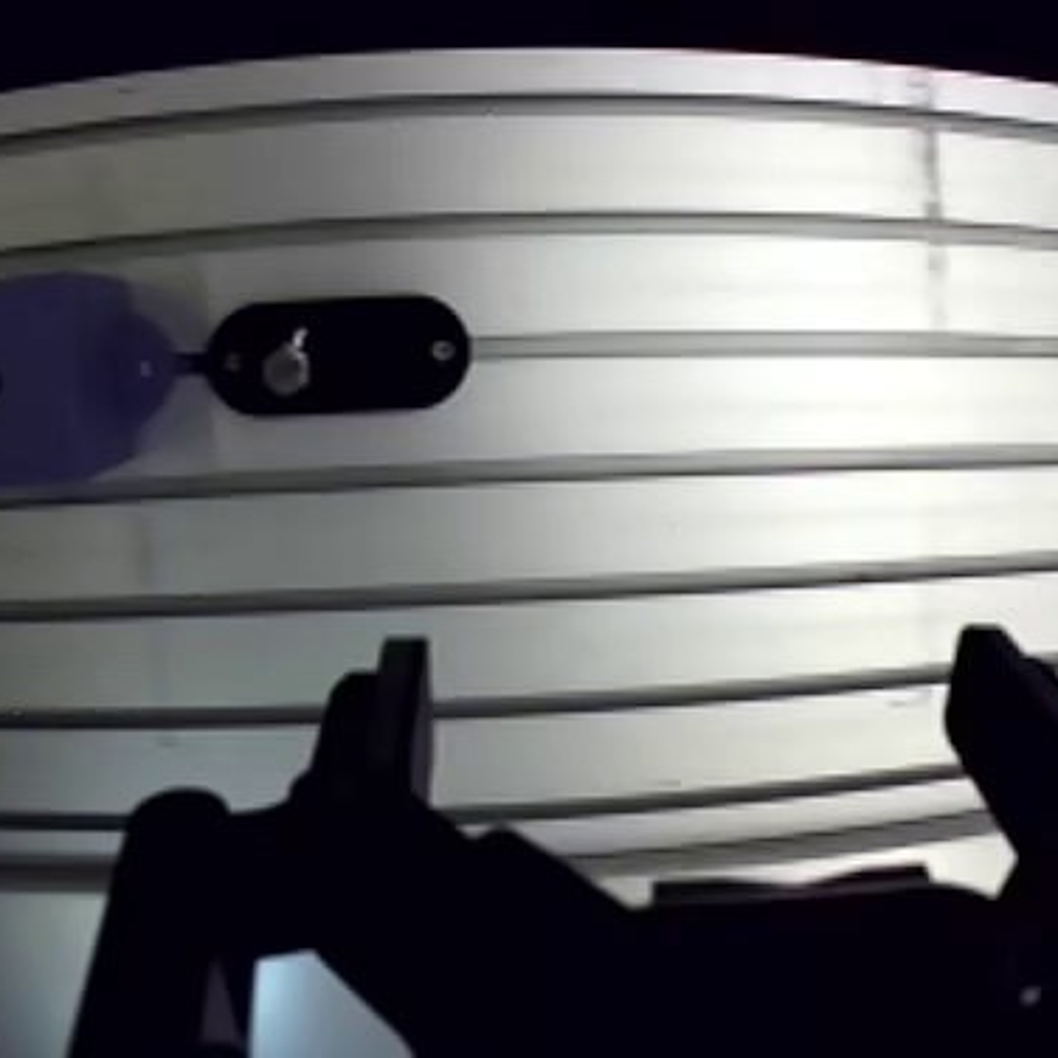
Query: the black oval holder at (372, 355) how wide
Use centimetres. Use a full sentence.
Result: The span of the black oval holder at (372, 355) from edge to edge is 5 centimetres.
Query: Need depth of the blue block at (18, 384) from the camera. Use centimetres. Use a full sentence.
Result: The blue block at (18, 384) has a depth from the camera of 35 centimetres.
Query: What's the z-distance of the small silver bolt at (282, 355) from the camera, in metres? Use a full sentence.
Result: The estimated depth of the small silver bolt at (282, 355) from the camera is 0.37 metres.
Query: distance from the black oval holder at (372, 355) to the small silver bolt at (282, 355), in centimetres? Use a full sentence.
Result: The vector from the black oval holder at (372, 355) to the small silver bolt at (282, 355) has a length of 5 centimetres.
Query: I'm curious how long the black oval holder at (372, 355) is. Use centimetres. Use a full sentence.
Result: Taking its longest dimension, the black oval holder at (372, 355) measures about 12 centimetres.
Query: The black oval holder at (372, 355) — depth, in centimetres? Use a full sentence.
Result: The distance from the camera to the black oval holder at (372, 355) is 42 centimetres.
